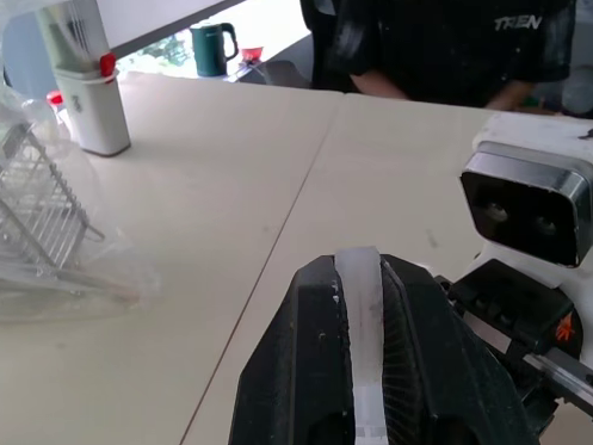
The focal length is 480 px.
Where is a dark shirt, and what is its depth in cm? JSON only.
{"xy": [453, 30], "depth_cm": 91.9}
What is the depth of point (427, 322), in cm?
7.1
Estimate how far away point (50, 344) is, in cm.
35.5
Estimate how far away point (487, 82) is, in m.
0.99
